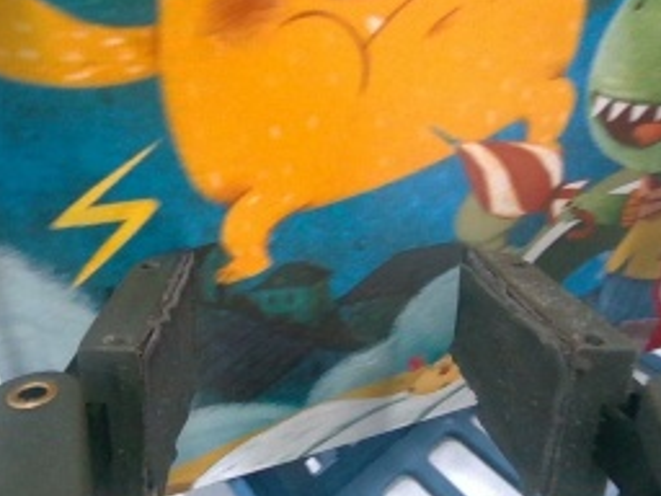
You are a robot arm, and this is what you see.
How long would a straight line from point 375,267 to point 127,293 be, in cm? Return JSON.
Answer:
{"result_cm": 6}
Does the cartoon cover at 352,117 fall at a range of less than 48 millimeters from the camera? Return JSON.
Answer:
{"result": false}
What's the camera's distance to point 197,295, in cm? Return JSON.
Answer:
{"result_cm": 9}
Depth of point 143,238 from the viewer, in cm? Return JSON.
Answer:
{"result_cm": 8}
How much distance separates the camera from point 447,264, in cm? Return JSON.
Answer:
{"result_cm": 13}
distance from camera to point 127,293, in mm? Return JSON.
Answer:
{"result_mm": 78}
